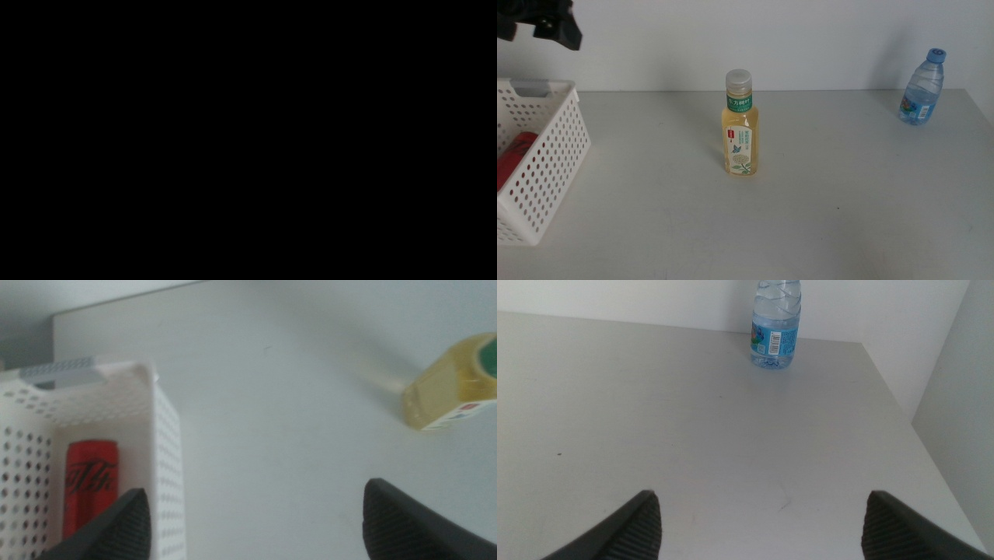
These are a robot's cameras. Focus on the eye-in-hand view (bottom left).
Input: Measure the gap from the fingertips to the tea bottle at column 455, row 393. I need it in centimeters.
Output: 27.1 centimeters
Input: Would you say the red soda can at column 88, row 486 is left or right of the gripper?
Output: left
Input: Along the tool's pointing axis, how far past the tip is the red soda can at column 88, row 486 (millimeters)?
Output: 215 millimeters
